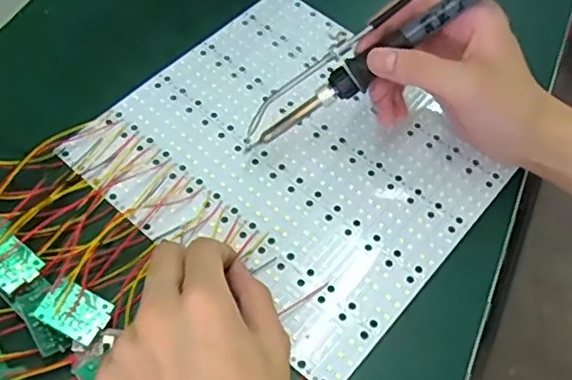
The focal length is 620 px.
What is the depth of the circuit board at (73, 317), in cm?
33.8
